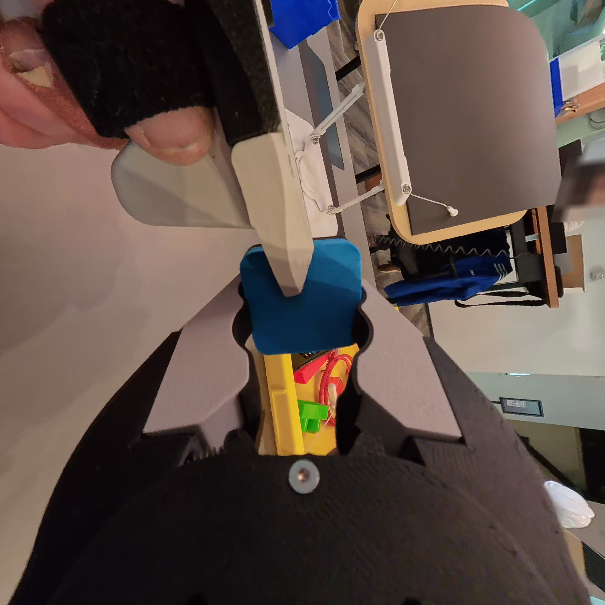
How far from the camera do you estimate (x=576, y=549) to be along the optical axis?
1.51m

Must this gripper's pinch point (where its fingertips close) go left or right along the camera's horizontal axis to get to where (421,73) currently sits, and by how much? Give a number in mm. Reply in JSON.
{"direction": "right", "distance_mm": 161}

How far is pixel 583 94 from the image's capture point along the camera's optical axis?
1.81m

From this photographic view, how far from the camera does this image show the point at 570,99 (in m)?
1.16

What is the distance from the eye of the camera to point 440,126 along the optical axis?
0.35 m

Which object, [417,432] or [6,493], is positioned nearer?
[417,432]

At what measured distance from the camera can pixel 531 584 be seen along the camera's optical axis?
0.125 feet

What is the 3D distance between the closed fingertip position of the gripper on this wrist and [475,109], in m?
0.42

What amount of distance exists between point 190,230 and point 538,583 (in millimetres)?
306

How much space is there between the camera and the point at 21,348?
0.16m

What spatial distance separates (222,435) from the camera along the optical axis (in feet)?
0.22

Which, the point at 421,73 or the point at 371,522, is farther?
the point at 421,73

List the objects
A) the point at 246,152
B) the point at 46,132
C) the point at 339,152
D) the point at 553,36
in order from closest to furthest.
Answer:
the point at 246,152 < the point at 46,132 < the point at 339,152 < the point at 553,36

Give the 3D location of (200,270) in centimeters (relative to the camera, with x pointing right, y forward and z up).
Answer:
(-11.1, 27.6, 3.5)

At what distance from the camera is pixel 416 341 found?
89mm

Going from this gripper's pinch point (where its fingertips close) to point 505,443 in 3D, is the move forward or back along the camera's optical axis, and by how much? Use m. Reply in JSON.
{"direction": "back", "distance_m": 0.093}

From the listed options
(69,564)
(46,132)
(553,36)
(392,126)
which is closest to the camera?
(69,564)

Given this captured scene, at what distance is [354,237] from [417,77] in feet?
1.05

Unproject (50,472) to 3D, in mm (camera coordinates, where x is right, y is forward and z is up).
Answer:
(-166, 168, -112)

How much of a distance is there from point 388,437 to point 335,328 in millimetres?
56

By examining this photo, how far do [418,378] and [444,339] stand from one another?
16.253ft

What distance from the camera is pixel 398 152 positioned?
33.1 centimetres

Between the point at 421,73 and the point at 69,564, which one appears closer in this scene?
the point at 69,564

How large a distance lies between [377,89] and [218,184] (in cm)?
37.3

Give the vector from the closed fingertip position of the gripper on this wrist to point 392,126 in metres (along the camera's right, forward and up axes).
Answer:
(0.116, 0.175, 0.213)

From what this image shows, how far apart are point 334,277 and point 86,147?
243 mm

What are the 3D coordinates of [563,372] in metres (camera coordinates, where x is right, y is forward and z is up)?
(3.748, 3.640, -1.010)
